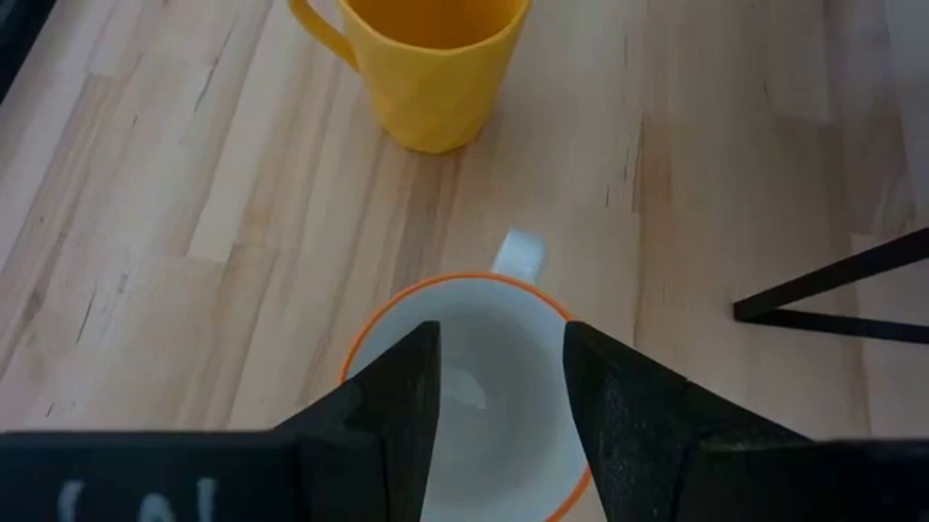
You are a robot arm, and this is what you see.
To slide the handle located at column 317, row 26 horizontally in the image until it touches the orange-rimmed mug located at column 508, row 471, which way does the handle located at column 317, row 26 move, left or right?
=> right
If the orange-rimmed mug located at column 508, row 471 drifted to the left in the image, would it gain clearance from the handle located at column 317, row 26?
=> no
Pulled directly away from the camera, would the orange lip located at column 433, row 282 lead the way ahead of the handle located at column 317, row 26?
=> no
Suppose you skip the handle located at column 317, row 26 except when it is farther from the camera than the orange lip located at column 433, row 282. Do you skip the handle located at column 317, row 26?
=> no
